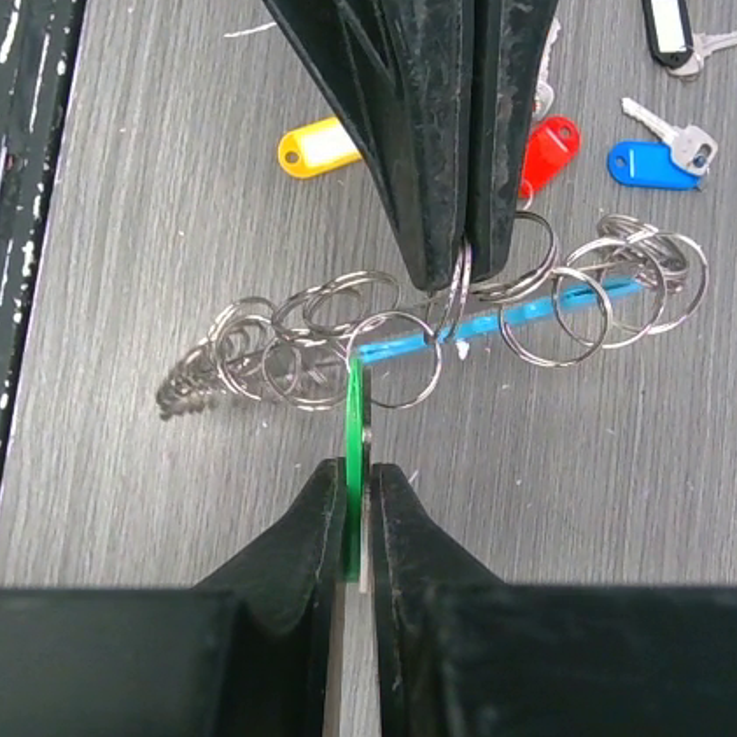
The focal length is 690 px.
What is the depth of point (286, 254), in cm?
31.1
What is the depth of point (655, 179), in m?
0.33
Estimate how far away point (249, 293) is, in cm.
30.8
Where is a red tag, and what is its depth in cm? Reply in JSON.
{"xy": [555, 140], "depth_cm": 32.6}
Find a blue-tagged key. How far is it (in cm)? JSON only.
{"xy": [636, 163], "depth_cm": 33.1}
